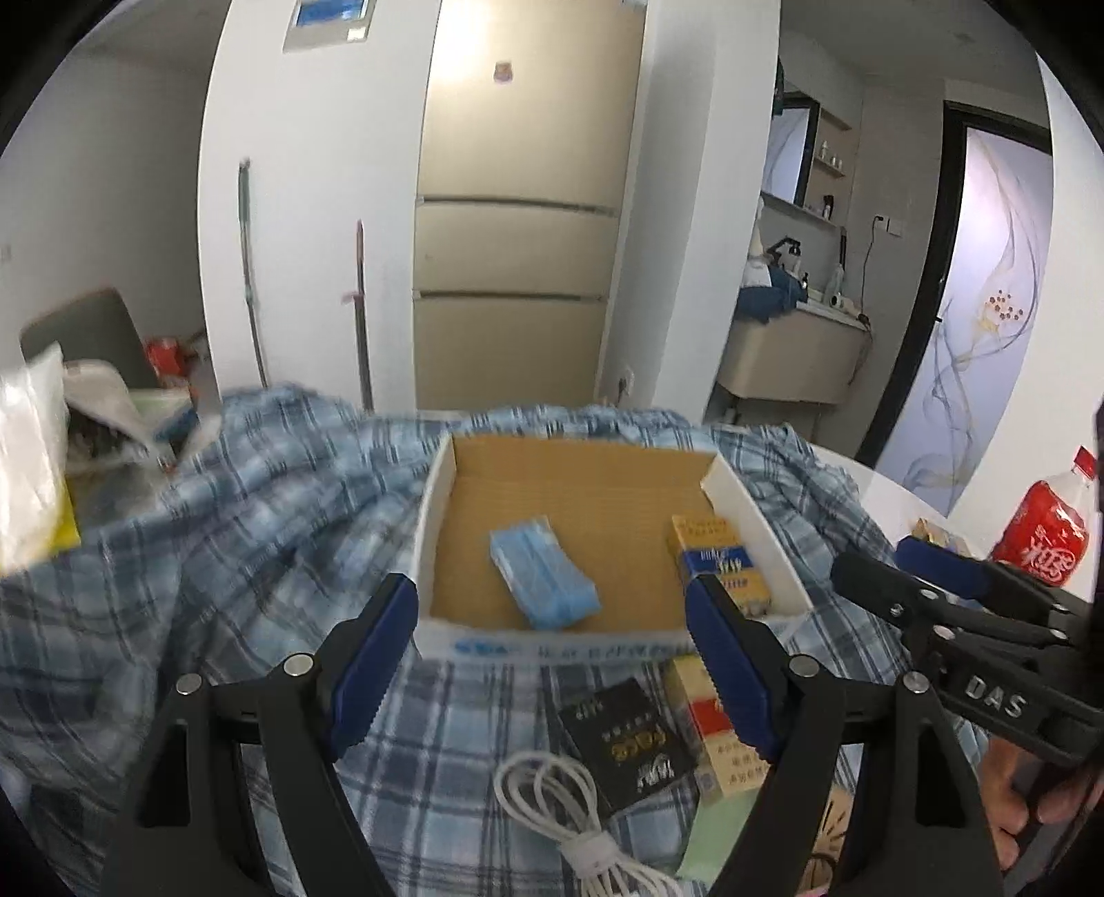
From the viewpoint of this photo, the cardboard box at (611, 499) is 352 millimetres away.
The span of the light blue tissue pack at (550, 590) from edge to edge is 40 millimetres.
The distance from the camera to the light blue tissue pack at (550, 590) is 234 millimetres.
